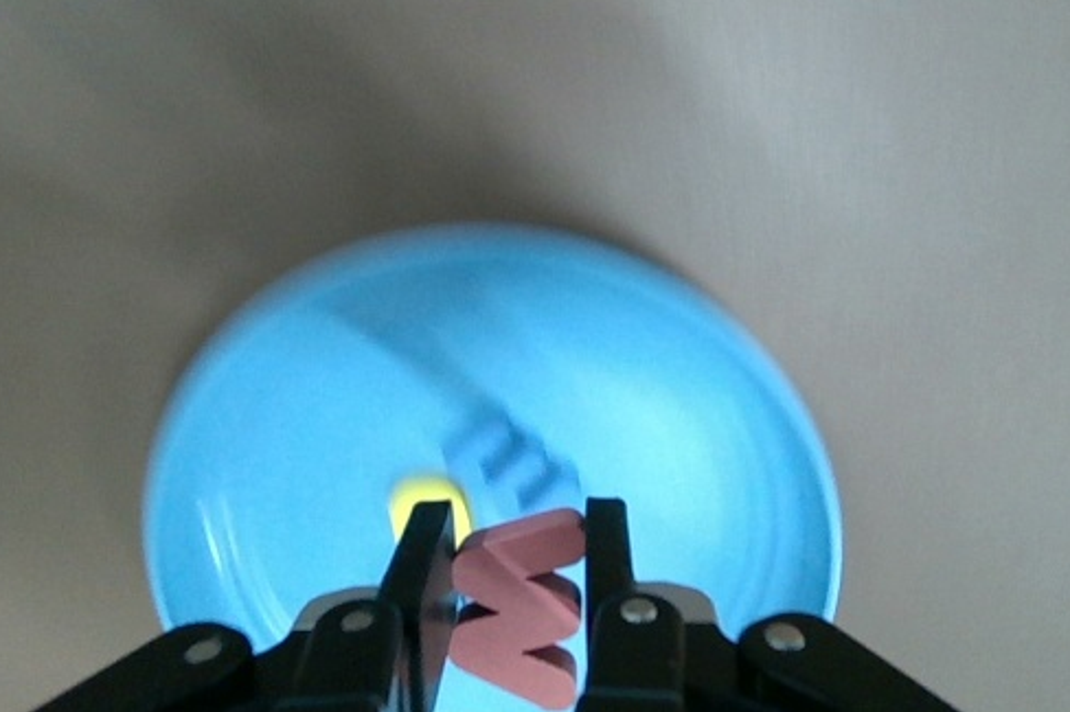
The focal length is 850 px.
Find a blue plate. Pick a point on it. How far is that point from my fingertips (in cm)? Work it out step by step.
Where the fingertips would meet: pixel (518, 542), depth ≈ 16.4 cm
Blue plate: pixel (518, 362), depth ≈ 24.2 cm
Ahead = object depth - fingertip depth = 24.2 - 16.4 = 7.8 cm
Right of the fingertips ≈ -0.5 cm
Down from the fingertips ≈ -2.3 cm
Straight-line distance = sqrt(ahead^2 + right^2 + down^2) = sqrt(7.8^2 + (-0.5)^2 + (-2.3)^2) = 8.1 cm
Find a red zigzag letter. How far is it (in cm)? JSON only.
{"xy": [522, 612], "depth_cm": 14.9}
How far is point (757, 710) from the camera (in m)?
0.104
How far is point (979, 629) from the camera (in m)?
0.270
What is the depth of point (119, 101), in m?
0.231
